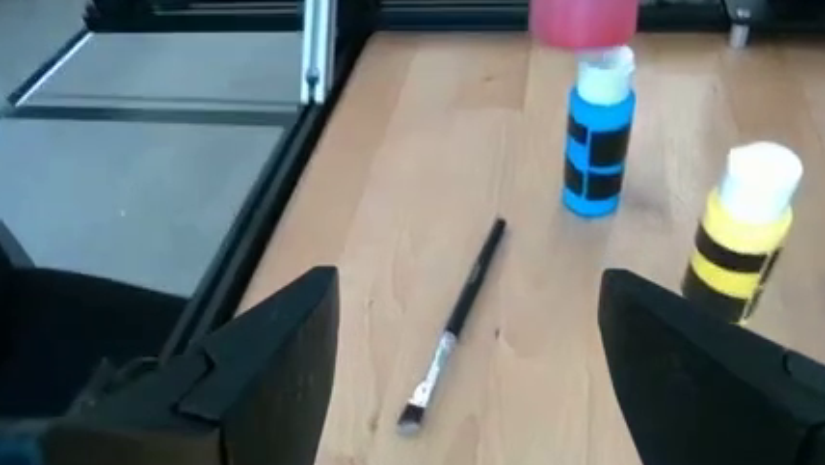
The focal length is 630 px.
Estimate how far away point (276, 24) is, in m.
0.571
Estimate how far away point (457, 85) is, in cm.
47.8
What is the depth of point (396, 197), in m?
0.397
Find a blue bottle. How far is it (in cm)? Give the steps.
Pixel: (602, 93)
Endpoints: (567, 129), (628, 133)
Span in pixels = √((628 − 567)² + (133 − 129)²) = 61 px
Actual span ≈ 3.1 cm
Distance from the camera = focal length × actual span / span in pixels = 630 × 3.1 / 61 = 32.0 cm
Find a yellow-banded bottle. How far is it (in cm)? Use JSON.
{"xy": [748, 215], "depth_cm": 24.8}
